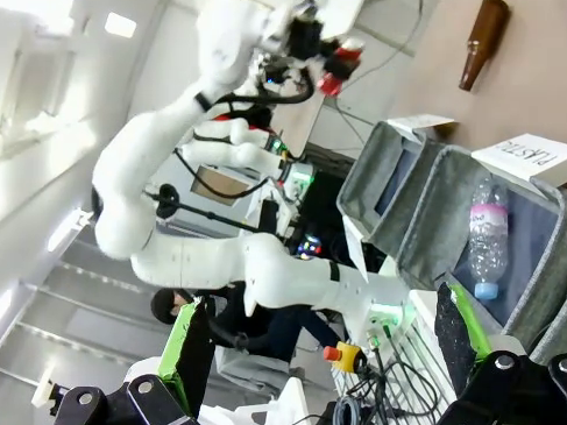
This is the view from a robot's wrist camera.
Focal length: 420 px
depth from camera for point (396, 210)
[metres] It's about 0.701 m away.
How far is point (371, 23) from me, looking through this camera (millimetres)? Depth: 2037 mm.
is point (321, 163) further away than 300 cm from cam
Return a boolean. False
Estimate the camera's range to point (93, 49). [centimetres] That's 334.5 cm.
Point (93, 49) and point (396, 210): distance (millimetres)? Roughly 3552 mm in a straight line.
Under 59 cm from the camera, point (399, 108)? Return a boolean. False
